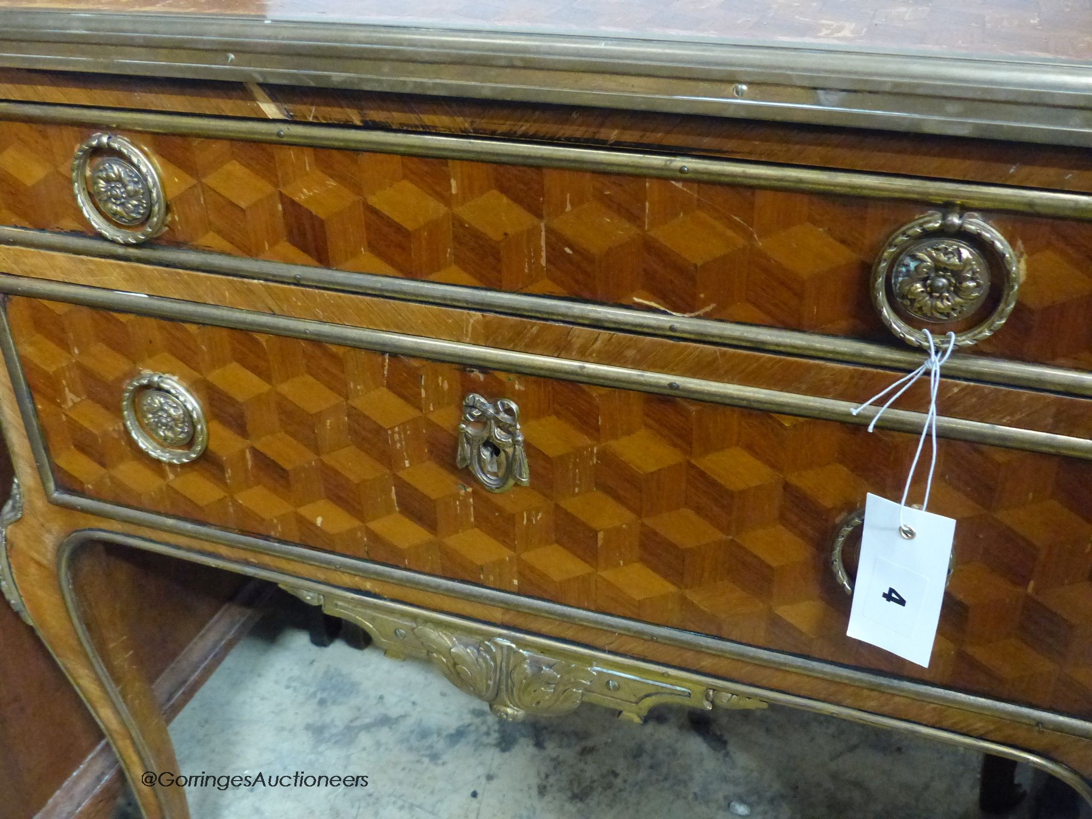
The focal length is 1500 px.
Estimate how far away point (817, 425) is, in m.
0.722
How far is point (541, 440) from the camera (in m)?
0.782
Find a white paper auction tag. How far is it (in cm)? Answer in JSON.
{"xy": [901, 580], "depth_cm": 72.6}
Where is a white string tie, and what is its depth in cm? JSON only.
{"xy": [929, 417], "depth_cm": 69.1}
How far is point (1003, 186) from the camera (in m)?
0.647
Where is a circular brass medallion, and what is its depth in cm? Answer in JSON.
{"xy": [945, 278], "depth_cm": 66.5}
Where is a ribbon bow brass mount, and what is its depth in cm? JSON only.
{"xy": [492, 443], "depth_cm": 79.4}
